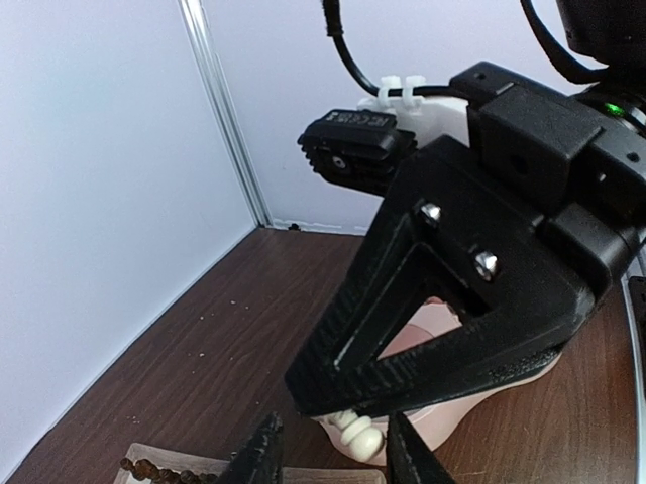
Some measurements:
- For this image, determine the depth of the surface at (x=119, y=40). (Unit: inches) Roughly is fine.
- about 17 in
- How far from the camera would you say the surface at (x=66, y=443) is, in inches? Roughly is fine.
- about 13 in
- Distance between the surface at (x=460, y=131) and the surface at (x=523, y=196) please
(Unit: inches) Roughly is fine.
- about 2 in
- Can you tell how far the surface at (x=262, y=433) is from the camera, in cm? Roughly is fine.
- about 8 cm
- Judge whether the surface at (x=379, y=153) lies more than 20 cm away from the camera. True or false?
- false
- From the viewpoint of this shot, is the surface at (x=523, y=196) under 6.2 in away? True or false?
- true
